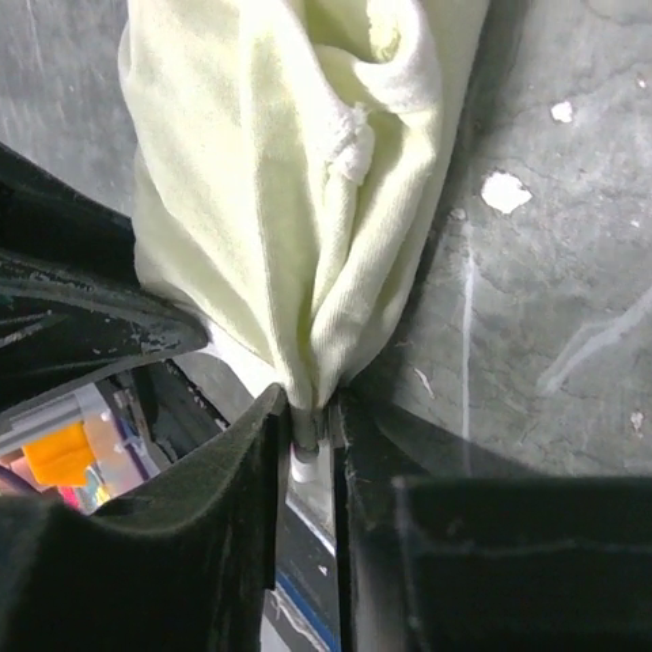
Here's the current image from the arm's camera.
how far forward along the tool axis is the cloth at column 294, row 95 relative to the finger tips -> 0.7 centimeters
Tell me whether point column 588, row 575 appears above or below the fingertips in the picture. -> below
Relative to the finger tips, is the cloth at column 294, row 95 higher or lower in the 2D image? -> higher
